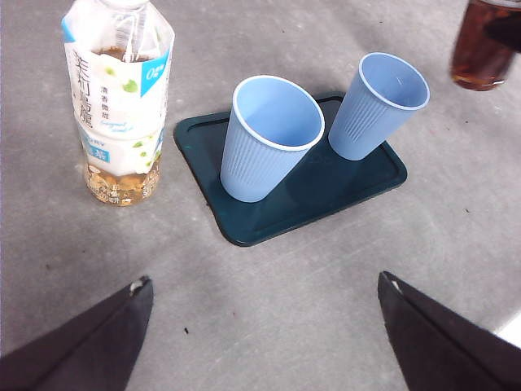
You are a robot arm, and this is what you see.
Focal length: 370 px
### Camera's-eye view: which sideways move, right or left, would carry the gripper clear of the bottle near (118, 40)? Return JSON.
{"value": "right"}

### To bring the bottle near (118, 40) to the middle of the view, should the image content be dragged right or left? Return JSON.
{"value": "right"}

